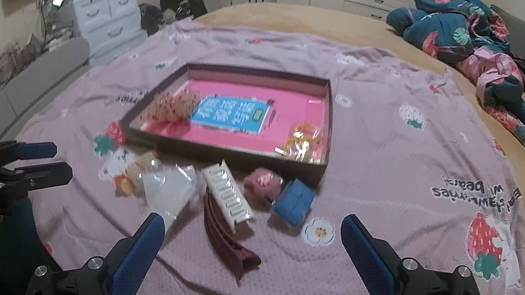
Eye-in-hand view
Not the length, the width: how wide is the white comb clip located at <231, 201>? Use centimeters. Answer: 2.6 cm
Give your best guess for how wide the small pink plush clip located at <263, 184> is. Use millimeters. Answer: 42 mm
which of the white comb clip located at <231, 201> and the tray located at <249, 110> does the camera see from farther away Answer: the tray
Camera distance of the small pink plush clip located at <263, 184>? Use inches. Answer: 9.2 in
